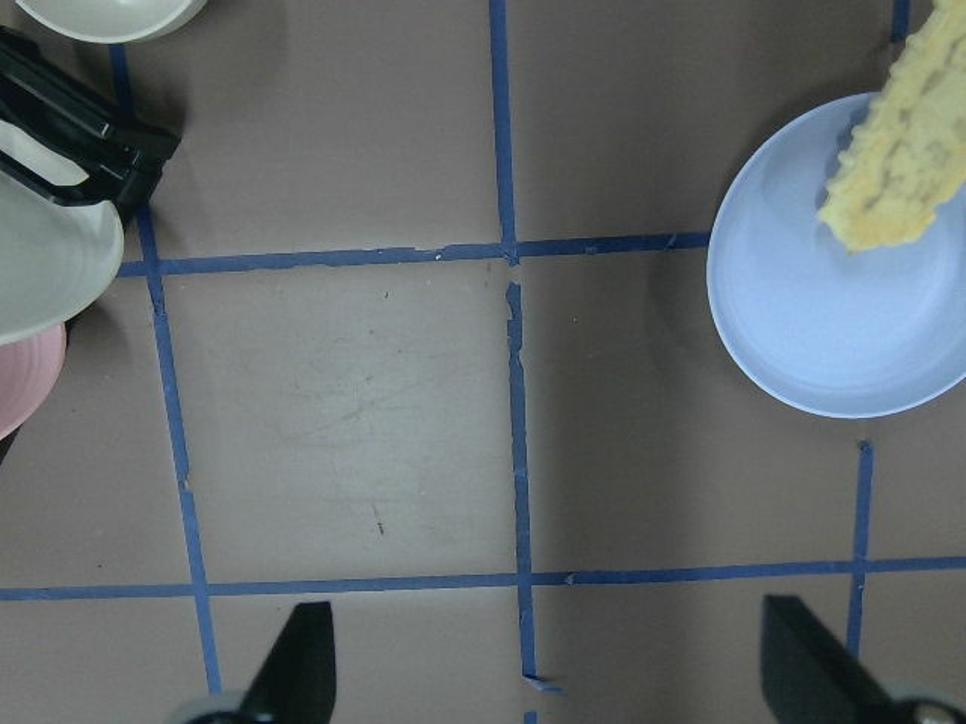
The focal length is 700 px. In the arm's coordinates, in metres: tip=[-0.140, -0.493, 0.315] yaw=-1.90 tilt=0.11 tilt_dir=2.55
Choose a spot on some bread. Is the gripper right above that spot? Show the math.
Bread: at (904, 151)
Going straight down, the gripper lands at: (519, 348)
Error right in the image ≈ 0.220 m
Error up in the image ≈ 0.122 m
Image right, in the arm's axes = (cos(yaw), sin(yaw)) = (cos(-1.90), sin(-1.90)) = (-0.323, -0.946)
Image up, in the arm's axes = (-sin(yaw), cos(yaw)) = (0.946, -0.323)
Move = error right × image right + error up × image up = 0.220 × (-0.323, -0.946) + 0.122 × (0.946, -0.323) = (0.044, -0.248) m
Target = tip + move = (-0.140, -0.493) + (0.044, -0.248) = (-0.096, -0.741) m
Distance to move = √(0.044² + (-0.248)²) = 0.252 m
Lined up (within 0.02 m)? 0.252 ≥ 0.02, so no
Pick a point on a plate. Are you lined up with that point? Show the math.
Plate: at (846, 338)
Going straight down, the gripper lands at: (519, 348)
Error right in the image ≈ 0.216 m
Error up in the image ≈ 0.006 m
Image right, in the arm's axes = (cos(yaw), sin(yaw)) = (cos(-1.90), sin(-1.90)) = (-0.323, -0.946)
Image up, in the arm's axes = (-sin(yaw), cos(yaw)) = (0.946, -0.323)
Move = error right × image right + error up × image up = 0.216 × (-0.323, -0.946) + 0.006 × (0.946, -0.323) = (-0.064, -0.206) m
Target = tip + move = (-0.140, -0.493) + (-0.064, -0.206) = (-0.204, -0.699) m
Distance to move = √((-0.064)² + (-0.206)²) = 0.216 m
Lined up (within 0.02 m)? 0.216 ≥ 0.02, so no
